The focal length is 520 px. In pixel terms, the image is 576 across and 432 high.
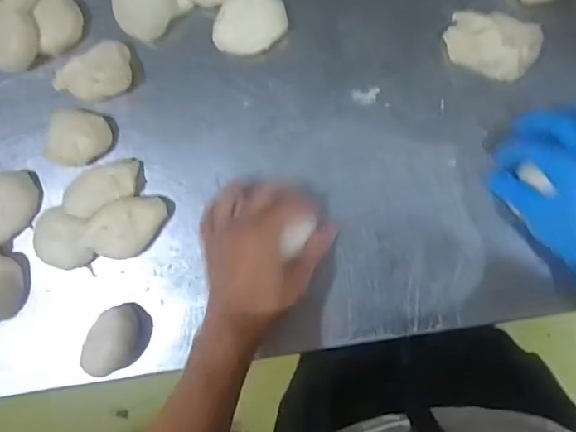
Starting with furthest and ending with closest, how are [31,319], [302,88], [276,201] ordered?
1. [31,319]
2. [302,88]
3. [276,201]

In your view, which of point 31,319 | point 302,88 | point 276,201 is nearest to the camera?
point 276,201

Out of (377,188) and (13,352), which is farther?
(13,352)

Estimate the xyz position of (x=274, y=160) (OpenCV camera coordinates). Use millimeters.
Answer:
(-12, -52, 481)

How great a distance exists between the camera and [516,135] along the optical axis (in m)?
0.419

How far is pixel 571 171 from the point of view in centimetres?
39.3

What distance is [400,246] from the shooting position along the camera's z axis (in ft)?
1.496

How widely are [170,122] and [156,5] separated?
109 mm

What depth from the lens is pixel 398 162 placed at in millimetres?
459

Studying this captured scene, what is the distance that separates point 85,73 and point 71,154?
0.080 m

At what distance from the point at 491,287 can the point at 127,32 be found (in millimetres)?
408

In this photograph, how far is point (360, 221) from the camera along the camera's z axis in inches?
18.26

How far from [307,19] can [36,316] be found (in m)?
0.393

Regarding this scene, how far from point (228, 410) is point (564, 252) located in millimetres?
276

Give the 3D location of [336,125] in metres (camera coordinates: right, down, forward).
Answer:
(0.044, -0.083, 0.467)

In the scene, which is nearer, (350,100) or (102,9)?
(350,100)

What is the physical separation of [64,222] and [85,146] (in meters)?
0.076

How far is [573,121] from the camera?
39.7cm

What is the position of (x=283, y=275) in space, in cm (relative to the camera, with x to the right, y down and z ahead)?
(-0.3, 4.8, 42.3)

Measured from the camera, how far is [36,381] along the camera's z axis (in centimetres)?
53.8

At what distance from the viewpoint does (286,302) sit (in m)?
0.423

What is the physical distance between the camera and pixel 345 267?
0.465m

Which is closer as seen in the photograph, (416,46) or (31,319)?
(416,46)
